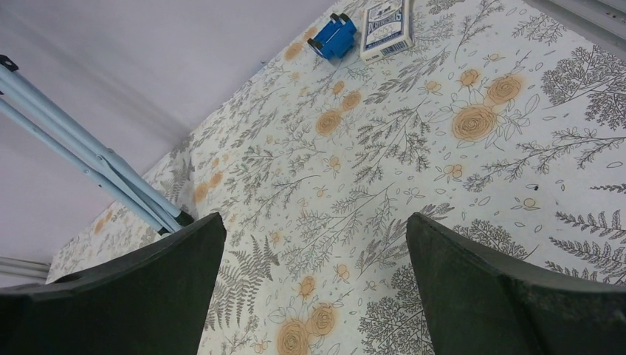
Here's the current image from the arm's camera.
1. How far off is the spot at pixel x=169, y=312 from whoever took this picture? Report lengths in centimeters.
10 cm
2. Can you tell if the spot at pixel x=428, y=171 is closer to the camera than the spot at pixel x=156, y=131? (Y/N)
Y
3. distance from the spot at pixel x=169, y=312 to the spot at pixel x=156, y=131? Report lengths in centimeters.
64 cm
4. What depth would a depth sensor at the camera report for the spot at pixel x=483, y=36? Report lengths in centimeters.
34 cm
5. Verify: the spot at pixel x=511, y=288 has smaller depth from the camera than the spot at pixel x=571, y=253. (Y/N)
Y
6. Estimate the distance between the camera and the spot at pixel x=245, y=55. Report lengths in centimeters.
58 cm
7. Length of the straight line joining the spot at pixel x=511, y=288 and the spot at pixel x=245, y=55? Report lengths in centimeters.
60 cm
